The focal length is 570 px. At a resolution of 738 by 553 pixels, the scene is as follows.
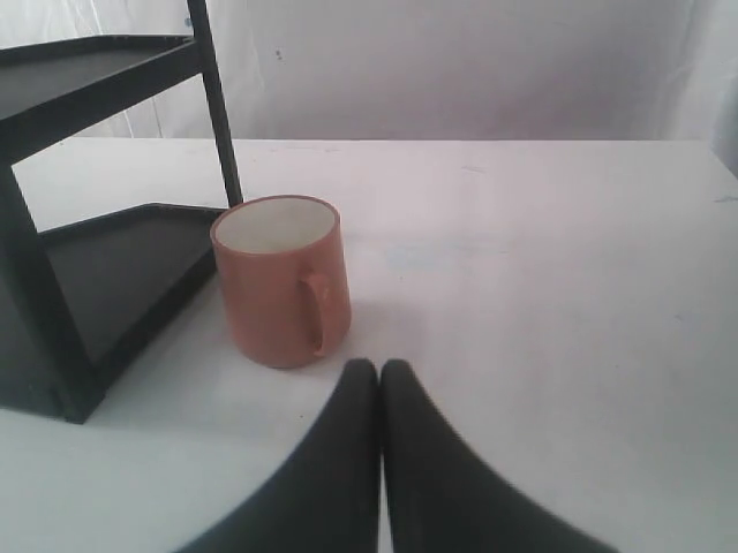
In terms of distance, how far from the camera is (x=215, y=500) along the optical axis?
291mm

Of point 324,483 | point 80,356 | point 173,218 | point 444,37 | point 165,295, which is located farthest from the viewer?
point 444,37

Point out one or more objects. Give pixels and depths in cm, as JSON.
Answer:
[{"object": "pink mug", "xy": [280, 280], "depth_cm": 33.1}]

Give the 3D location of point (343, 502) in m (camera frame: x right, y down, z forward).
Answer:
(-0.003, 0.030, 0.069)

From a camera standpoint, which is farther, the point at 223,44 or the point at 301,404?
the point at 223,44

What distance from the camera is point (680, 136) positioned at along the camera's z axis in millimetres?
751

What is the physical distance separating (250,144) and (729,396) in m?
0.604

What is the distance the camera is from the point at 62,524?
278mm

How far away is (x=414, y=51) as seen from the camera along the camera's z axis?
29.65 inches

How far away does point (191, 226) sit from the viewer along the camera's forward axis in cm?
52.0

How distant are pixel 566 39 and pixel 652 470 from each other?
0.561 m

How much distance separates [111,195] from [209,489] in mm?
414

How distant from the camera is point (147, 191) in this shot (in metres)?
0.621

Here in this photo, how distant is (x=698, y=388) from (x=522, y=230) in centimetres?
22.4

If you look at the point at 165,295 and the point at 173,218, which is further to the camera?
the point at 173,218

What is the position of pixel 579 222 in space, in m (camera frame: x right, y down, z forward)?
(0.211, -0.030, 0.569)

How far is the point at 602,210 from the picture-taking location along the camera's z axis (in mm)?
592

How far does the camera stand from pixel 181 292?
0.441m
